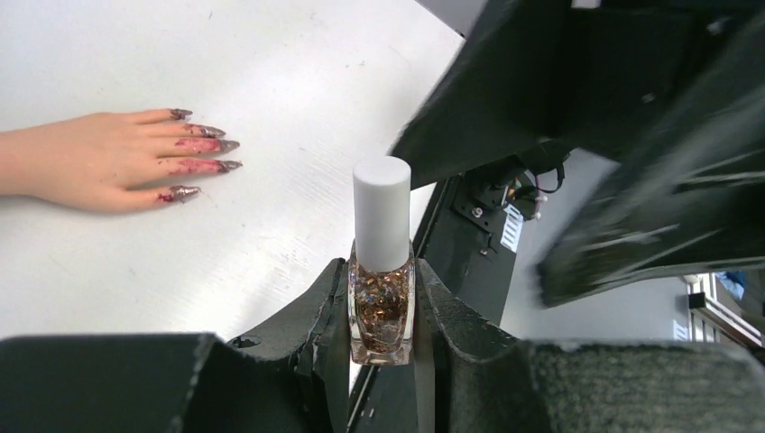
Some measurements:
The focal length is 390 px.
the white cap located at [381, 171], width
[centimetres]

1.5 cm

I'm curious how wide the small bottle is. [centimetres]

2.0 cm

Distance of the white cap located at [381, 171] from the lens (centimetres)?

10.4 cm

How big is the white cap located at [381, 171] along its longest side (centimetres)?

3.4 cm

